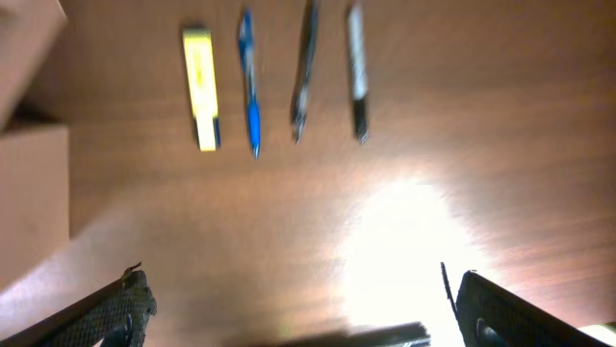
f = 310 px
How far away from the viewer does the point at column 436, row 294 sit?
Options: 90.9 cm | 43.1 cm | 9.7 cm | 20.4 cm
43.1 cm
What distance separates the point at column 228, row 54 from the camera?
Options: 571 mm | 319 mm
319 mm
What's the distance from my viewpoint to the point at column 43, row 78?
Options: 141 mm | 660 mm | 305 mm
305 mm
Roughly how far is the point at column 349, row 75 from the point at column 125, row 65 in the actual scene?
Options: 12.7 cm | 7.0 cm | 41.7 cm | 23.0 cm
23.0 cm
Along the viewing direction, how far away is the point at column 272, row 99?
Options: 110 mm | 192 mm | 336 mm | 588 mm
336 mm
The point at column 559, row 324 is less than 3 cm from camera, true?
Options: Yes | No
No
